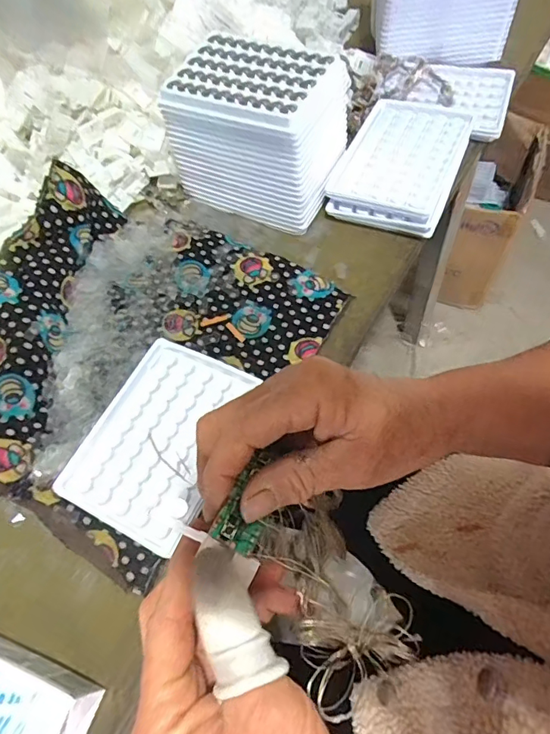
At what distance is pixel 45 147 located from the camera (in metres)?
0.482

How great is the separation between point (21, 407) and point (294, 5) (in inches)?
22.25

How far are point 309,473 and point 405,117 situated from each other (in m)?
0.381

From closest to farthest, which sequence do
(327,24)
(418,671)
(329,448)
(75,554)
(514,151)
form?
(329,448) → (75,554) → (418,671) → (327,24) → (514,151)

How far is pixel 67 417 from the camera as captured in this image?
35.5cm

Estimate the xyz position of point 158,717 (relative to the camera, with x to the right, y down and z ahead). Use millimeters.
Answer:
(-43, 130, 177)

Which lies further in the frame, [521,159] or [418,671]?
[521,159]

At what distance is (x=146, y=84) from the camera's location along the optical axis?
0.464 metres

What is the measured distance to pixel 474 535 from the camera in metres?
0.406

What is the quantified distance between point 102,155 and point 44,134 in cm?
6.7

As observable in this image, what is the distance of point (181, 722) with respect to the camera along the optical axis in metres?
0.176

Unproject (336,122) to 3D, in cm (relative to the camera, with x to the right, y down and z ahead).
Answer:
(5.2, -20.8, 40.3)

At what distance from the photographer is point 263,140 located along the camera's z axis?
0.367m

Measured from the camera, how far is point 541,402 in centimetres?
26.1

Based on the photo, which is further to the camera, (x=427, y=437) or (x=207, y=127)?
(x=207, y=127)

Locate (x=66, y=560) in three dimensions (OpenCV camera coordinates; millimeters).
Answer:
(-137, 127, 311)

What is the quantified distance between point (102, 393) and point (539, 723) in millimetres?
320

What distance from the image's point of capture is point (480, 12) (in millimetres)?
473

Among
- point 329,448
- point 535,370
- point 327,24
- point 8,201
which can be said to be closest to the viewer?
point 329,448

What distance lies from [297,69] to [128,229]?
20.0 centimetres

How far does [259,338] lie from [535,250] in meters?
1.173

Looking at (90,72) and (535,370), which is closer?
(535,370)

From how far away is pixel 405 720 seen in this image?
0.358 meters
